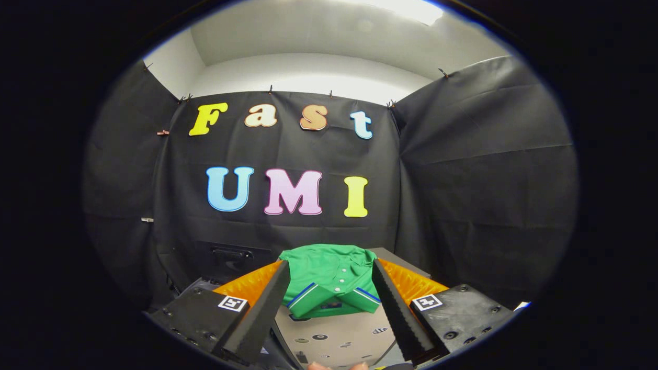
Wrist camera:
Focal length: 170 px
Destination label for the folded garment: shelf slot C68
Compute the depth of point (207, 273) in camera coordinates. Give it in cm. Tell me briefly.

Depth: 48.2 centimetres.

how far the spot near (232, 255) from point (362, 189)
Give it in cm. Tell me briefly.

Somewhere around 87.2 centimetres.

What's the distance from my viewpoint to point (415, 80)? Give it in cm. Answer in a sentence.

The depth is 160.5 centimetres.

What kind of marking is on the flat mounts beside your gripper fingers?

Black-and-white square fiducial tags

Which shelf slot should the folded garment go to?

Slot C68

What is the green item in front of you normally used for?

It is a garment, normally worn as clothing.

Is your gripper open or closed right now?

It is open.

the depth at the spot near (232, 255)? Give it in cm. Tell me briefly.

Looks like 52.1 centimetres.

